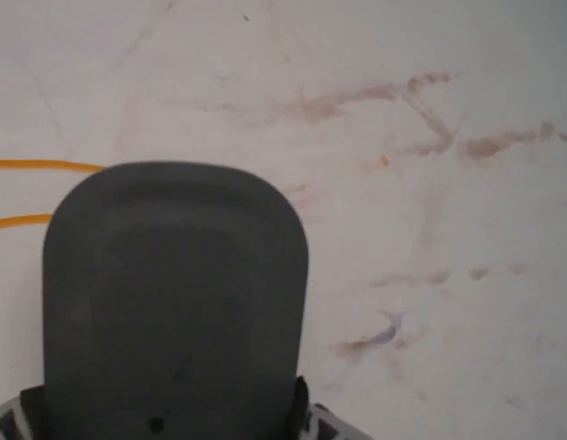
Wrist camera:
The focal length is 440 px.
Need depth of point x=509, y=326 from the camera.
Approximately 14.0 cm
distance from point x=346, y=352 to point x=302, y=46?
Approximately 8.3 cm
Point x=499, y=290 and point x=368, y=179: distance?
Approximately 5.4 cm
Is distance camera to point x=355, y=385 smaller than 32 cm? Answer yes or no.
Yes
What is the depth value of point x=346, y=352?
Approximately 12.6 cm
